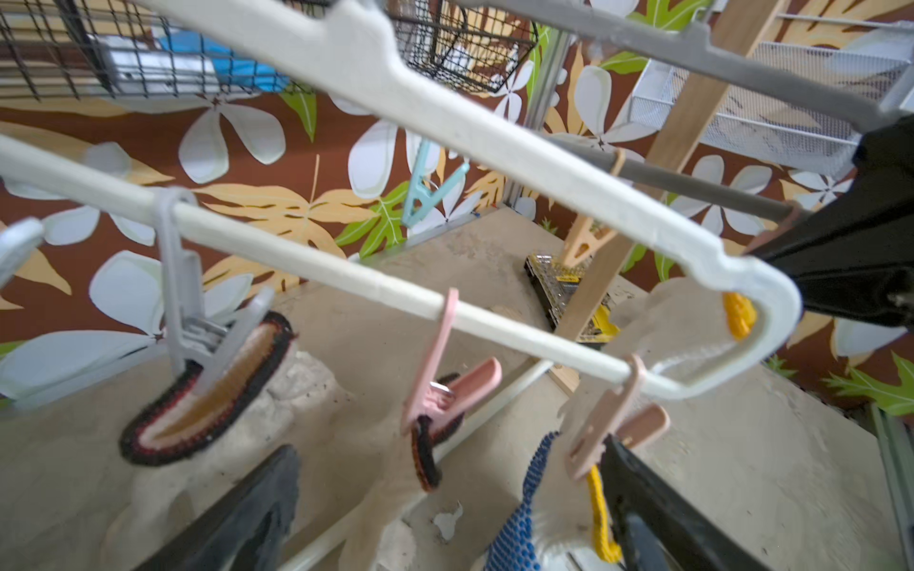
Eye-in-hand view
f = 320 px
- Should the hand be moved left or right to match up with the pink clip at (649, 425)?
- Right
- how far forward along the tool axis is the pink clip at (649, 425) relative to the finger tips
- 4.6 centimeters
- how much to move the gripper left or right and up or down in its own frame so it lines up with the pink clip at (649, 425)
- 9.4 centimeters right; 4.0 centimeters down
